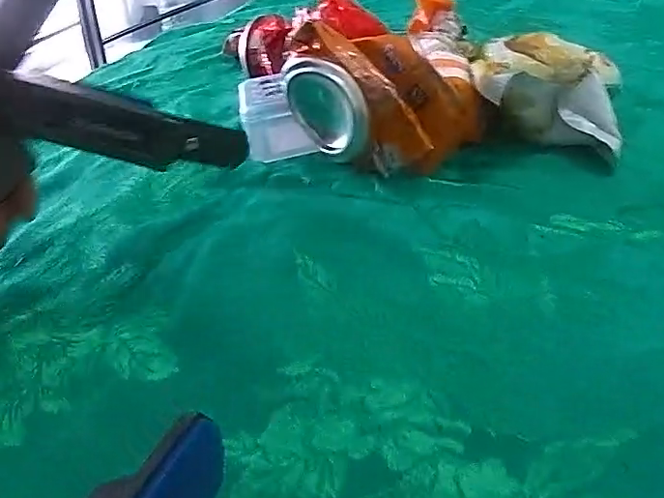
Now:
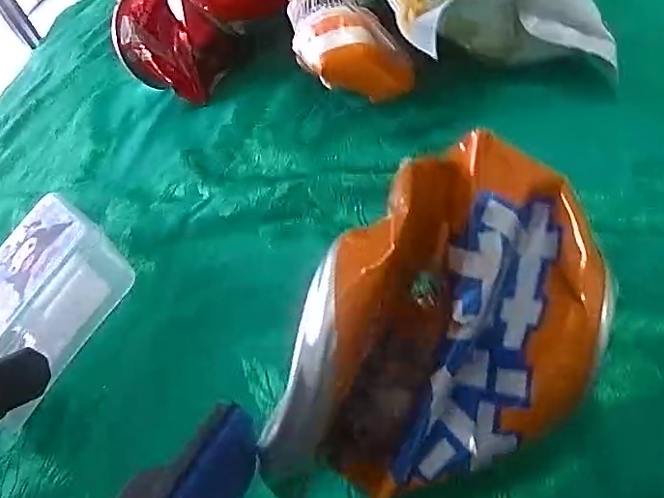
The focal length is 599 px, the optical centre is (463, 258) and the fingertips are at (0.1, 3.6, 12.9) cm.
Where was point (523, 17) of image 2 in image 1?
[560, 107]
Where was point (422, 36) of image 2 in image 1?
[493, 90]
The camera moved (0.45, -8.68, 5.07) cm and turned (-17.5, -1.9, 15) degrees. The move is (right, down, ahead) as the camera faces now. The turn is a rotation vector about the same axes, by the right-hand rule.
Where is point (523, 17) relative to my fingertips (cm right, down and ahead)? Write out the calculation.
In image 1: (560, 107)
Lens distortion: large, but it has little effect on this depth
With the camera's turn undone = (560, 107) rotated by (17.5, 1.9, -15) degrees = (521, -138)
Shift in y = -138 - 17 = -155 px
Pixels from centre = -138 - 258 = -396 px
Depth = (focal length × move down - pixels from centre × move ahead) / shift = (599 × (-8.68) - (-396) × 5.07) / (-155) = (-5199.32 - (-2007.72)) / (-155) = -3191.6 / (-155) = 20.6 cm
Right of the camera ≈ 2.2 cm
Down from the camera ≈ -8.8 cm
From the fingertips = (right, down, depth) - fingertips = (2.2, -8.8, 20.6) - (0.1, 3.6, 12.9) = (2.1, -12.4, 7.7) cm
Would the fingertips close on that exact spot? no
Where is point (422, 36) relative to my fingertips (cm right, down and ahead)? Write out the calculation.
In image 1: (493, 90)
Lens distortion: small
With the camera's turn undone = (493, 90) rotated by (17.5, 1.9, -15) degrees = (441, -137)
Shift in y = -137 - 36 = -173 px
Pixels from centre = -137 - 258 = -395 px
Depth = (focal length × move down - pixels from centre × move ahead) / shift = (599 × (-8.68) - (-395) × 5.07) / (-173) = (-5199.32 - (-2002.65)) / (-173) = -3196.67 / (-173) = 18.5 cm
Right of the camera ≈ -1.3 cm
Down from the camera ≈ -7.2 cm
From the fingertips = (right, down, depth) - fingertips = (-1.3, -7.2, 18.5) - (0.1, 3.6, 12.9) = (-1.4, -10.8, 5.6) cm
Would the fingertips close on that exact spot? no
